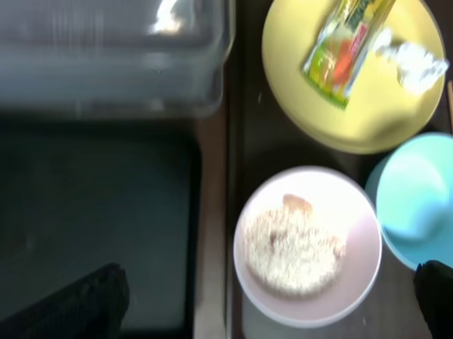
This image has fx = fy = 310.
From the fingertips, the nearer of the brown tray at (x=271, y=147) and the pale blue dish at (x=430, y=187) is the brown tray.
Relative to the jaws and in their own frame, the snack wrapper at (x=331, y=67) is 59 mm right, 32 mm up and 237 mm forward.
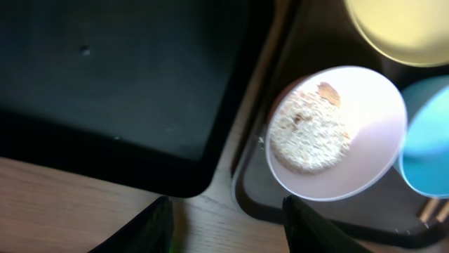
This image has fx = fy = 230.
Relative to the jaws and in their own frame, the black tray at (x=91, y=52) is 115 mm left, 45 mm up and 131 mm forward.
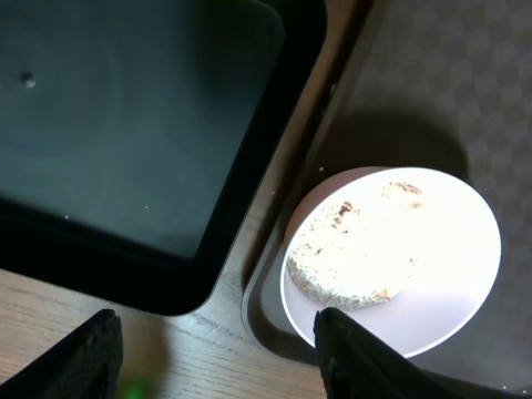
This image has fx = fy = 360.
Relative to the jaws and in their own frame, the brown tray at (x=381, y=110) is 99 mm right, 27 mm up and 144 mm forward.
